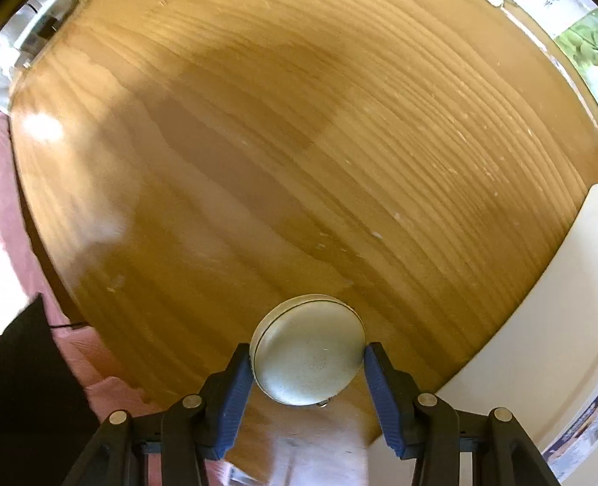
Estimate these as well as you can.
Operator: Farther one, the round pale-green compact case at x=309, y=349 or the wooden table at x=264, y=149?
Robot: the wooden table
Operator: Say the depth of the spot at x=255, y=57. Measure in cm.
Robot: 13.6cm
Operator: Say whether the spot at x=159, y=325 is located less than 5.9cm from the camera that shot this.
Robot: no
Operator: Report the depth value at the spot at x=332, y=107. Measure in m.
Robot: 0.133m
